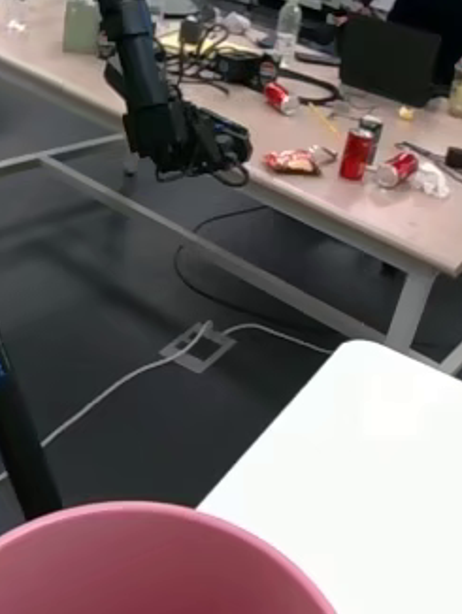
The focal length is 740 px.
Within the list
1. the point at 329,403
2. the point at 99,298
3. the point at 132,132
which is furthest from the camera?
the point at 99,298

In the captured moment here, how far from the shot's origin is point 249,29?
240.4cm

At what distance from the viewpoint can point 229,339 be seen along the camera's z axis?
89.92 inches

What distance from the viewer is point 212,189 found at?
10.713 ft

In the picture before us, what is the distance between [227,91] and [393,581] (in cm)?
155.3

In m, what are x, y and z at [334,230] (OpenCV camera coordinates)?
(0.204, -0.150, 1.441)

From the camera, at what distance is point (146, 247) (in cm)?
270.3

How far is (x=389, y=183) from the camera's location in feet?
5.048

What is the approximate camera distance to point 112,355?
2.149m

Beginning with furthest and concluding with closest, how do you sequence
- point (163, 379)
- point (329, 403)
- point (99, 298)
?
1. point (99, 298)
2. point (163, 379)
3. point (329, 403)

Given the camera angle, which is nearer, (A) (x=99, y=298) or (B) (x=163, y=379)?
(B) (x=163, y=379)

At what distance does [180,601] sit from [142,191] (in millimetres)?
2888

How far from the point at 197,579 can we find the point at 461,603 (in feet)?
1.083

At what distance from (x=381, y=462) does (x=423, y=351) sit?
5.954ft

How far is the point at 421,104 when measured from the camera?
208.7cm

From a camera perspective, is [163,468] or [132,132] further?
[163,468]

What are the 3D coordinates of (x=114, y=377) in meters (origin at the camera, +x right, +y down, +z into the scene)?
(-0.320, 0.194, 2.066)

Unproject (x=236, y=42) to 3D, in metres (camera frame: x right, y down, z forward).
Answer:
(0.018, -0.810, 2.239)

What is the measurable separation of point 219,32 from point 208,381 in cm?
111.2

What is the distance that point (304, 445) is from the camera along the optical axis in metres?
0.693

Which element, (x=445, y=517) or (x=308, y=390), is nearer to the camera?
(x=445, y=517)

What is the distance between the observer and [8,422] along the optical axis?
71.2 cm

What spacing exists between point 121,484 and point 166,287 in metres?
0.894
